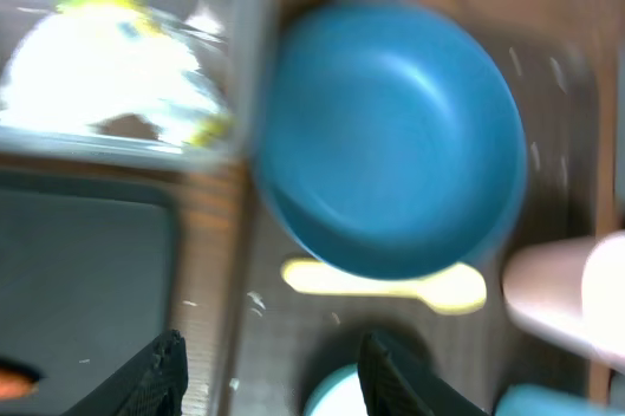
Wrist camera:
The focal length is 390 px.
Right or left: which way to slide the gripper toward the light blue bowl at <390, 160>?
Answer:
Right, judging by the image.
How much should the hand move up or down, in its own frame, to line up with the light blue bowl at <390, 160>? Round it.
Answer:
The up/down offset of the light blue bowl at <390, 160> from the tool axis, in the gripper's frame, is 3 centimeters down.
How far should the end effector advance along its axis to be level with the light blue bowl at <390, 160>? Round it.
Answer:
The light blue bowl at <390, 160> is 23 centimeters ahead.
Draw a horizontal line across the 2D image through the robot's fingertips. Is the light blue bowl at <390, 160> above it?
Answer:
Yes.
